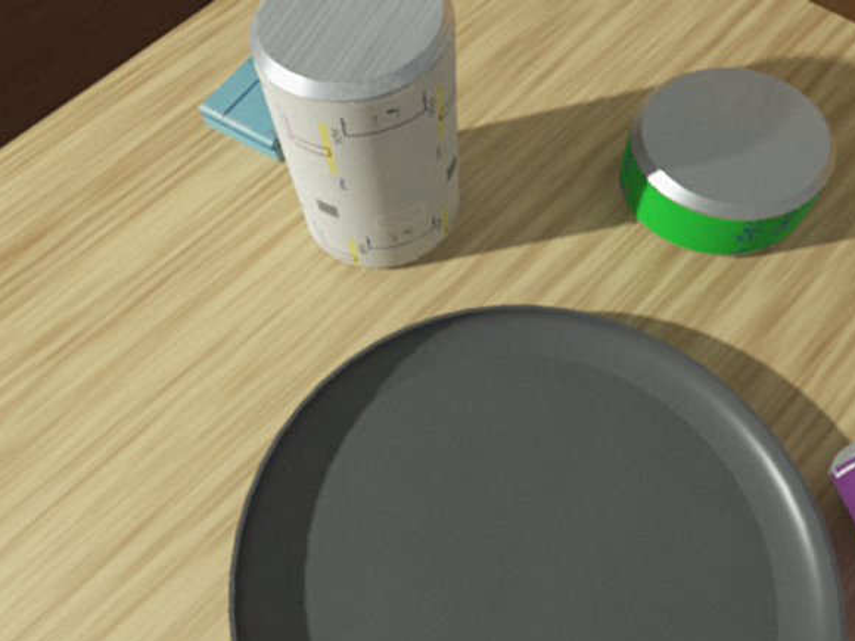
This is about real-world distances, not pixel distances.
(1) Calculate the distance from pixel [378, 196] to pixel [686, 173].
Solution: 0.130 m
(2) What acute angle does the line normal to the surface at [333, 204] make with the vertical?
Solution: 90°
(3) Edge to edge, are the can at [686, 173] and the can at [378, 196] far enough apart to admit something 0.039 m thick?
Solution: Yes
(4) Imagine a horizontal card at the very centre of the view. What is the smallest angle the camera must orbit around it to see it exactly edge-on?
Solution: 61°
